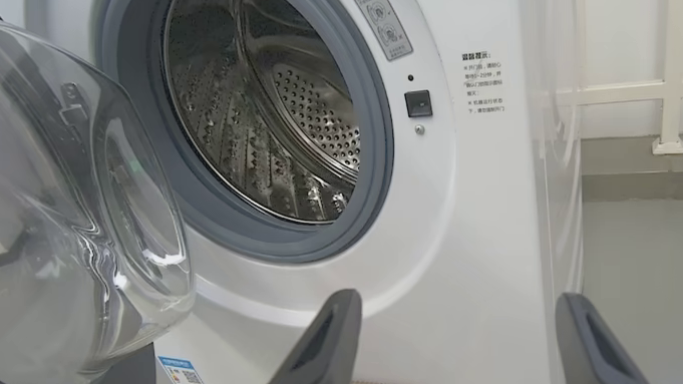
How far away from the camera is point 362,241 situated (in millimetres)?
511

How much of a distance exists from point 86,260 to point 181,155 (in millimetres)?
307

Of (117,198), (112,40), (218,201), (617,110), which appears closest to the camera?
(117,198)

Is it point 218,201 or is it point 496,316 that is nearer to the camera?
point 496,316

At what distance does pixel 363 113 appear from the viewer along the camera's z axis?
0.434 m

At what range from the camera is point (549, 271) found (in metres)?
0.422

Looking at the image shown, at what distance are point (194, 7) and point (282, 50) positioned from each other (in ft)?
0.632

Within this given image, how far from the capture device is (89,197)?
35.3 centimetres

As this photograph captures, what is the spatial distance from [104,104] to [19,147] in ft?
0.284

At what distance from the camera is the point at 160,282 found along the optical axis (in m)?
0.370

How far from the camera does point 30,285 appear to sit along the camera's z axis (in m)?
0.300

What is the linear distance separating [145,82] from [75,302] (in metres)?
0.323

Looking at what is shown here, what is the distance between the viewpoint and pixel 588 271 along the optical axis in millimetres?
861

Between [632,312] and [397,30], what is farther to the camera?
[632,312]

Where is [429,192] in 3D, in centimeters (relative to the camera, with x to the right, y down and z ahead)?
(8.0, 0.1, 44.4)

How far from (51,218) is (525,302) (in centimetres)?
35.9

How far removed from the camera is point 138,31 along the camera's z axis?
1.786ft

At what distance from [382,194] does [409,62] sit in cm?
13.1

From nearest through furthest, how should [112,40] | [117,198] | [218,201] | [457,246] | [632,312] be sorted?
[117,198], [457,246], [112,40], [218,201], [632,312]

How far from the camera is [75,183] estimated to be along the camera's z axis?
0.348 meters

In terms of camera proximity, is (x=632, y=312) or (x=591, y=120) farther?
(x=591, y=120)

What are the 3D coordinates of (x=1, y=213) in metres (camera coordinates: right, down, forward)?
(-0.176, 0.012, 0.293)

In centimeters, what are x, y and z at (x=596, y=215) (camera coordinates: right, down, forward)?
(57.3, 5.2, 103.6)
